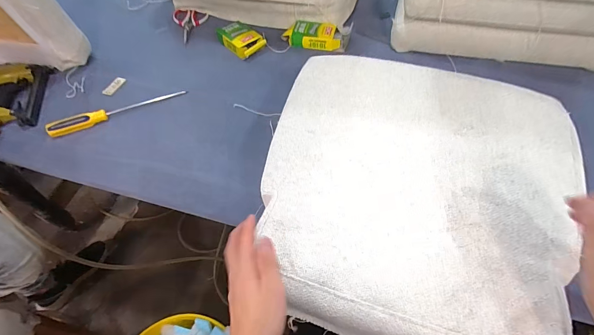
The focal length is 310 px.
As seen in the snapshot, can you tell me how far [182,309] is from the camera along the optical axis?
1180 mm

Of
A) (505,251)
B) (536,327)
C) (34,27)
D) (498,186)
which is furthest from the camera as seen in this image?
(34,27)

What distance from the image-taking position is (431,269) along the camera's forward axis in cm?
40.0

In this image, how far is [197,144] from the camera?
649mm

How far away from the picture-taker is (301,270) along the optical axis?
400 mm

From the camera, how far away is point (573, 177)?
47.9 cm

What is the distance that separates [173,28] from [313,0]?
0.41 m

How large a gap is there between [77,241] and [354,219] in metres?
1.32

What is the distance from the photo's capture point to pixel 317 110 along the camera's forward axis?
0.57 metres

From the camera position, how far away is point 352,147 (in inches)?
20.44

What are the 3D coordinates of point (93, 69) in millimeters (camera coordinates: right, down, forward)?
(-518, -249, 804)

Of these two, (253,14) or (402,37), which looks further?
(253,14)

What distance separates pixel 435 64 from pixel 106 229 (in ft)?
4.59

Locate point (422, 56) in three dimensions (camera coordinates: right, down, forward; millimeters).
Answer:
(327, -290, 824)

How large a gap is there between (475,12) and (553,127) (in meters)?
0.33

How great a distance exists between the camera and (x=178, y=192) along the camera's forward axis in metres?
0.58

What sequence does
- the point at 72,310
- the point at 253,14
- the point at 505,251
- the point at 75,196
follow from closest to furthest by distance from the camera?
the point at 505,251 < the point at 253,14 < the point at 72,310 < the point at 75,196

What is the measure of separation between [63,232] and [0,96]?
0.78 m

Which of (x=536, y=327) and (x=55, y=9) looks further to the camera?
(x=55, y=9)

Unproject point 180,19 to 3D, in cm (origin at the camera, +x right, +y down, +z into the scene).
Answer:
(-34.1, -43.4, 92.3)

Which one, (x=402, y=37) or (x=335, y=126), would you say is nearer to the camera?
(x=335, y=126)

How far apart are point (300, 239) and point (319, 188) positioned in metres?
0.09

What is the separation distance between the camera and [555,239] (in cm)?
42.6
